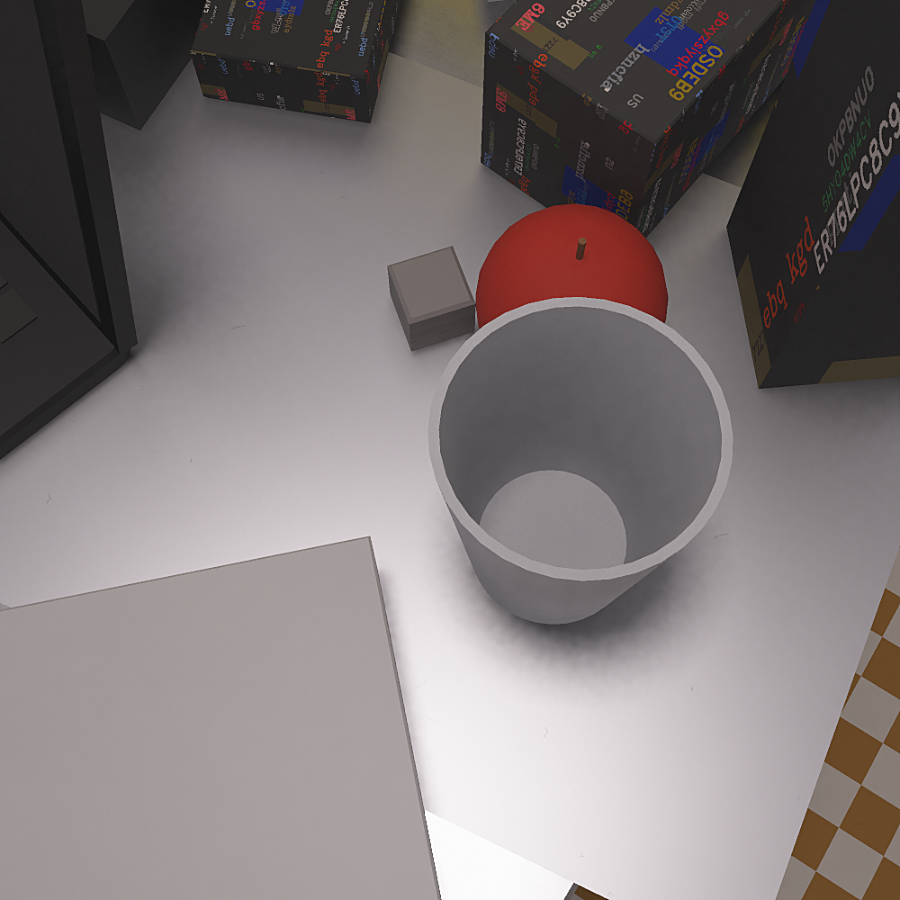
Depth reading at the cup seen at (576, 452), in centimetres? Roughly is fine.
42 cm
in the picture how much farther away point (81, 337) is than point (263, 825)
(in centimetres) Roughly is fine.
9 cm
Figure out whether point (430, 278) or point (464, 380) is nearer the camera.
Point (464, 380)
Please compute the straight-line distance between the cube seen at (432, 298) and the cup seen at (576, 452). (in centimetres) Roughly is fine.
8 cm
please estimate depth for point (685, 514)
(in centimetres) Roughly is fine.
35 cm
